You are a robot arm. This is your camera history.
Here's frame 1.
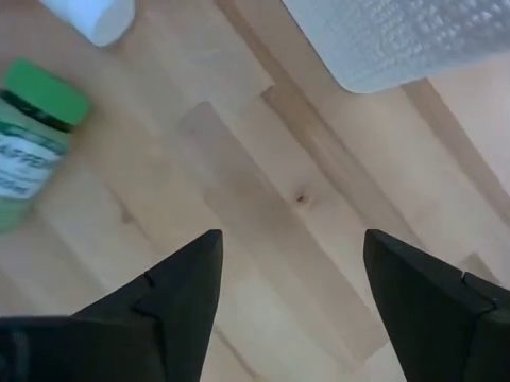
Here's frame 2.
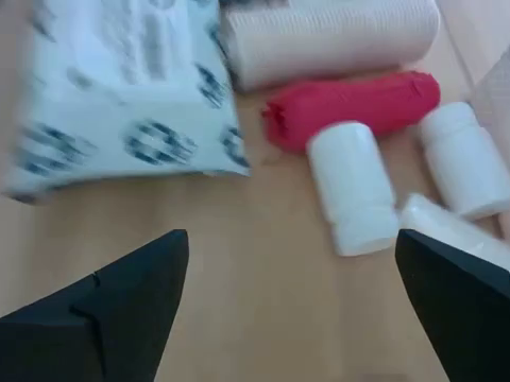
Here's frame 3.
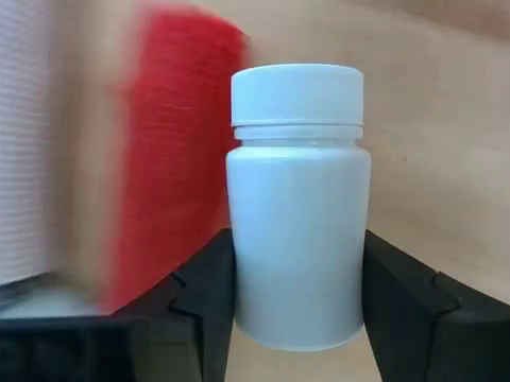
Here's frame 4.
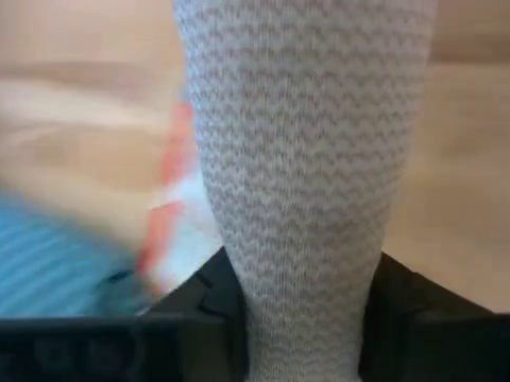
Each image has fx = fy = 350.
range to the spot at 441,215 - 13.9 cm
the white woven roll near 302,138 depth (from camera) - 5.8 cm
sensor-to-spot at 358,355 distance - 7.9 cm
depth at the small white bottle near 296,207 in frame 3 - 7.9 cm
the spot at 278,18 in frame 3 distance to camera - 13.0 cm
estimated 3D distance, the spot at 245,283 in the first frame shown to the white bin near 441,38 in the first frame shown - 18.7 cm
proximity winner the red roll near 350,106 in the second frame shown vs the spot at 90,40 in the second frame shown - the spot at 90,40 in the second frame shown
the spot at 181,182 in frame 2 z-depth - 20.2 cm
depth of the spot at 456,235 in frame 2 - 18.7 cm
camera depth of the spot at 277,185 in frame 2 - 20.8 cm
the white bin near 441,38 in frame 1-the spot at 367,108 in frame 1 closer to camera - the white bin near 441,38 in frame 1
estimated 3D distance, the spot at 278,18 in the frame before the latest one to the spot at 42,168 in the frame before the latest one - 10.5 cm
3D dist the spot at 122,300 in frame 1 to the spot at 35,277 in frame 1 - 21.5 cm
